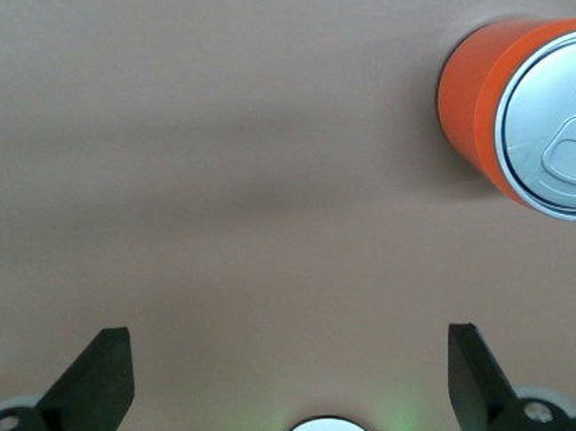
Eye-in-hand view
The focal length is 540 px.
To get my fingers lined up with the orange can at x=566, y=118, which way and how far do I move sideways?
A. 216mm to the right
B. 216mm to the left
A.
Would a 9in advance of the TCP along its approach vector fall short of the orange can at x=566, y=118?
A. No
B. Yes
B.
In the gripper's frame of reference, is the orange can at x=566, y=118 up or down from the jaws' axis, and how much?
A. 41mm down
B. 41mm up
B.
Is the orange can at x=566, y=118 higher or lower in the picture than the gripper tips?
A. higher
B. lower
A.
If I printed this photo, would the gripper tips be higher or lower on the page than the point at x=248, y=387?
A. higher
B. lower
A.
